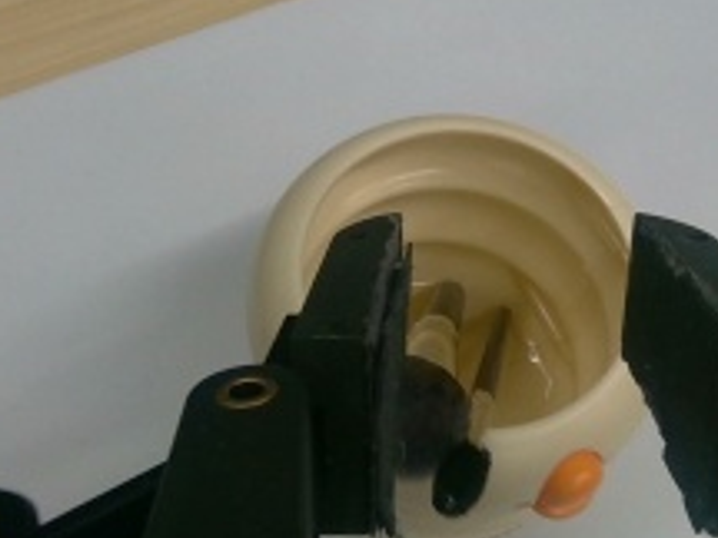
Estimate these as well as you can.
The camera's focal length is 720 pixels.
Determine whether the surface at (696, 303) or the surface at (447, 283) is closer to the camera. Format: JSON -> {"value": "surface at (696, 303)"}
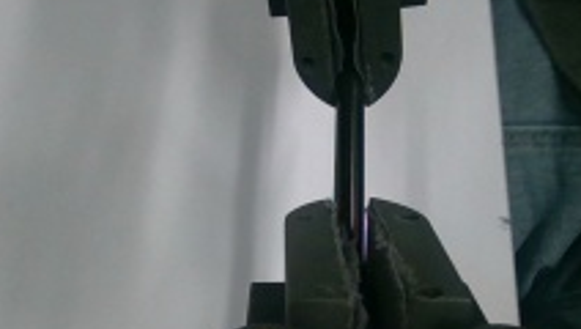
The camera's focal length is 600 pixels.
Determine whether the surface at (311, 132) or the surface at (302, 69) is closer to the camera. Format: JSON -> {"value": "surface at (302, 69)"}
